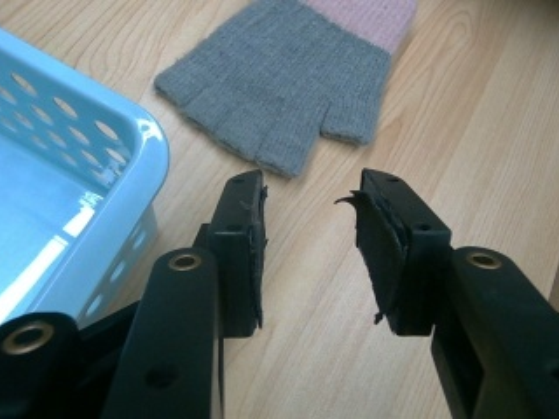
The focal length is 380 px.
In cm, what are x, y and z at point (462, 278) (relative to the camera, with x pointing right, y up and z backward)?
(3.4, -1.3, -6.9)

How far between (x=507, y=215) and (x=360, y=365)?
0.126m

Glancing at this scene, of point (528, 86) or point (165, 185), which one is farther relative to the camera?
point (528, 86)

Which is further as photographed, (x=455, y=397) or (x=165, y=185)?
(x=165, y=185)

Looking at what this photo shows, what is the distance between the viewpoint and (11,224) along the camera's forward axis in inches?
6.62

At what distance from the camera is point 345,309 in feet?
0.599

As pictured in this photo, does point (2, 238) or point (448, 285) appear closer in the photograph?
point (448, 285)

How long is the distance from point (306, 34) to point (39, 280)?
19.5cm

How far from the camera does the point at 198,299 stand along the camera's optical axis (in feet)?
0.215

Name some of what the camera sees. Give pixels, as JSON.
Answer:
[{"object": "light blue perforated basket", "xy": [133, 149]}]

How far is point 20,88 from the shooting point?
0.123 metres

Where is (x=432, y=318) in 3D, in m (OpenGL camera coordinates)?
(0.034, -0.024, -0.082)

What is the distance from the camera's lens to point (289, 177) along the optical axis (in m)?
0.198

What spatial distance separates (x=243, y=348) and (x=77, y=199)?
0.102 meters

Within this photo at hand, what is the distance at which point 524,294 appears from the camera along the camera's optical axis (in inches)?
2.52

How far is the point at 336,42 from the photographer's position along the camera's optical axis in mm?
236

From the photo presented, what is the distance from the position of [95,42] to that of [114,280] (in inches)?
5.38

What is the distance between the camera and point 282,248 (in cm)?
18.7
